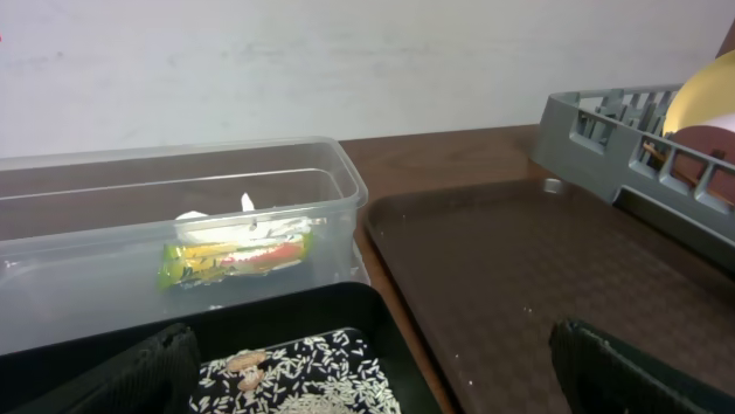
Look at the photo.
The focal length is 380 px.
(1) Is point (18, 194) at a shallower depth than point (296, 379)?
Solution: no
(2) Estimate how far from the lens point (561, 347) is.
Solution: about 3.6 in
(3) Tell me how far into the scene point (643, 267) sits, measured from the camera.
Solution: about 14.8 in
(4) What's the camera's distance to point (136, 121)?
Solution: about 20.3 in
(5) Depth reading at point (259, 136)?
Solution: about 22.7 in
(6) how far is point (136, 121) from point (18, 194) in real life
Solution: about 9.0 in
